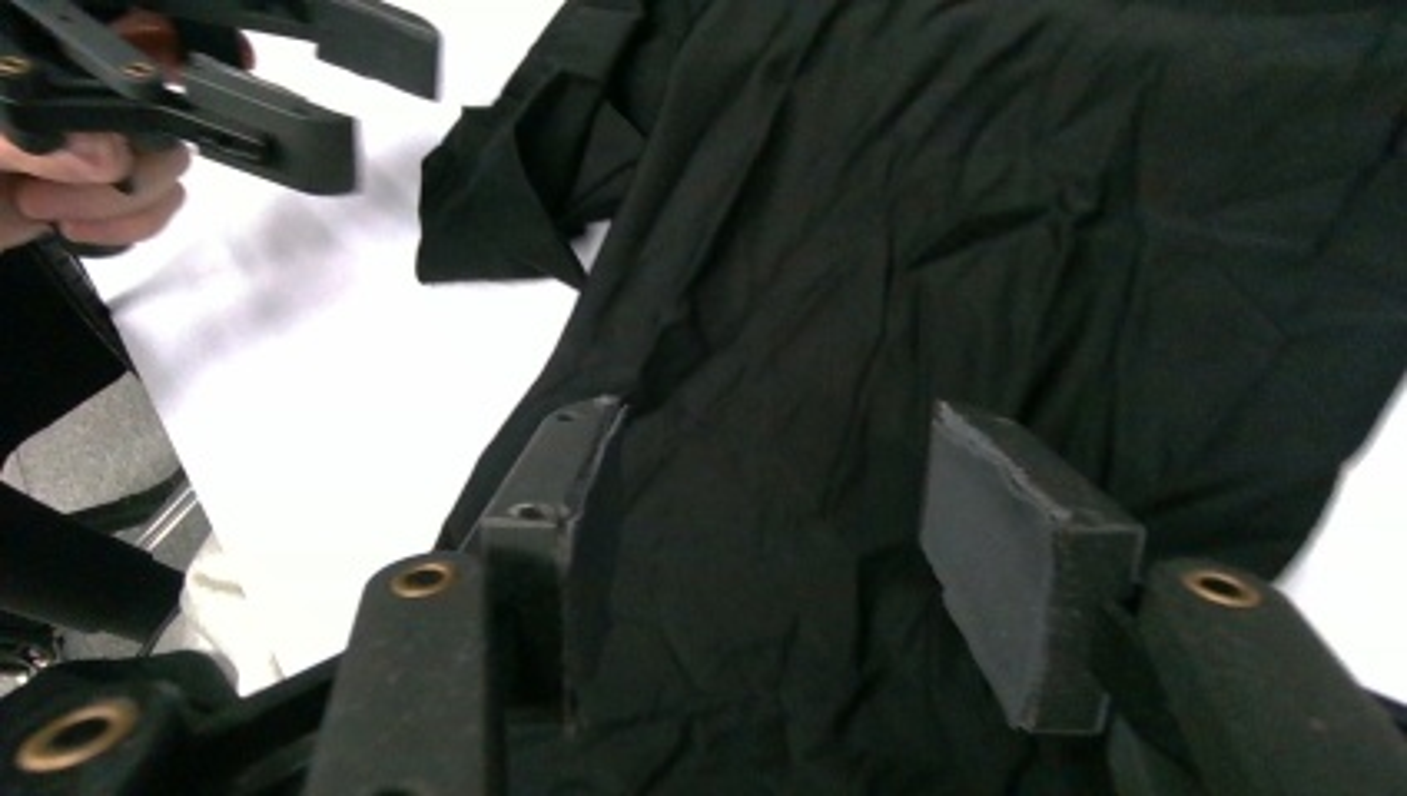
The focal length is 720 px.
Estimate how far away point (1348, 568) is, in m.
0.142
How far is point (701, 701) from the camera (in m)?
0.174
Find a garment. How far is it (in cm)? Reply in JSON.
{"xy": [1033, 207], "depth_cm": 18.9}
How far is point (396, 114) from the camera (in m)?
0.318
